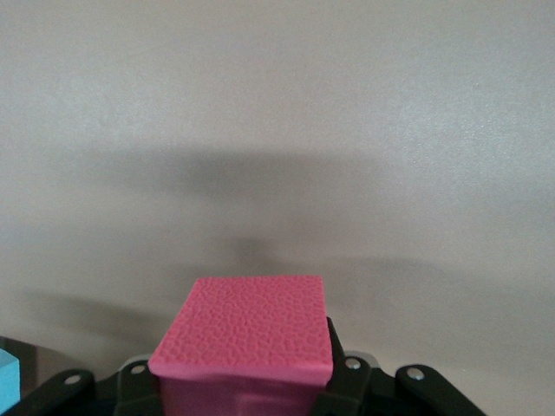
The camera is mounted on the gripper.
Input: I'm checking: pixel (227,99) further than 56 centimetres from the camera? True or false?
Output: false
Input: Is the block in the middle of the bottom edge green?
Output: No, the block in the middle of the bottom edge is pink.
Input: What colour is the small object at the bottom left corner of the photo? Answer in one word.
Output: Blue
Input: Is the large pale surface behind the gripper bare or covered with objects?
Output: The large pale surface is bare, with only soft shadows on it.
